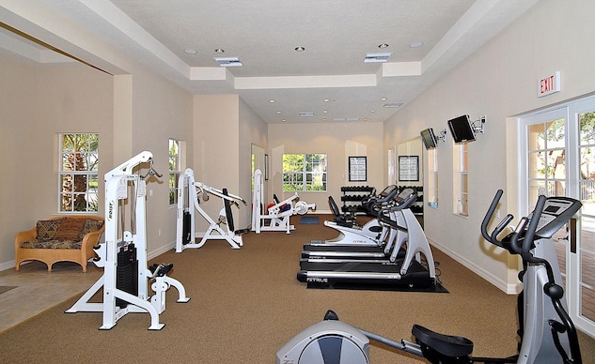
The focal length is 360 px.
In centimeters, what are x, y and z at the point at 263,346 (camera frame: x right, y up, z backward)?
(-27, -133, -288)

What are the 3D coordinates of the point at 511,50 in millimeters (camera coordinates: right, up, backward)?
(2410, 1485, -4019)

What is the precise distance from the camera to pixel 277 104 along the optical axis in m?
8.80

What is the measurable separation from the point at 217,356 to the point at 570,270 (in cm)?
317

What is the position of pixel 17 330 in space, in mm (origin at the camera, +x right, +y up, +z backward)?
(-2493, -1326, -3174)

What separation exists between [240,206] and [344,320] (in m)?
5.05

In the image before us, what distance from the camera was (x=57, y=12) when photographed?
3840 mm

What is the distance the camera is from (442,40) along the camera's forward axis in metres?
5.15

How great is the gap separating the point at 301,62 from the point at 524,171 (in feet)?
12.6

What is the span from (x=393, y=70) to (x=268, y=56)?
2.21 m

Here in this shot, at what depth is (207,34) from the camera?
498cm

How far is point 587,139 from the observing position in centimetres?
309

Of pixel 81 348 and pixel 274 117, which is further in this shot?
pixel 274 117

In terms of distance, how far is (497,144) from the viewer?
4394 millimetres

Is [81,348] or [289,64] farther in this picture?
[289,64]

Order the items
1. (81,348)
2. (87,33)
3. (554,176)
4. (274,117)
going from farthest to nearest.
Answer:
(274,117) → (87,33) → (554,176) → (81,348)

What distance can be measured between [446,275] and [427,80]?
3.56 metres

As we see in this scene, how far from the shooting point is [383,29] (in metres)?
4.81

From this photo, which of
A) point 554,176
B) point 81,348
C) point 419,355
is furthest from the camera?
point 554,176

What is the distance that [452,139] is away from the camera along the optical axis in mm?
5855

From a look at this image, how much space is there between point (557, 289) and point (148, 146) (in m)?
5.46

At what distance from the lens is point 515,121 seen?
4140mm

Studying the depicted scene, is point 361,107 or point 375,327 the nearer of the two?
point 375,327
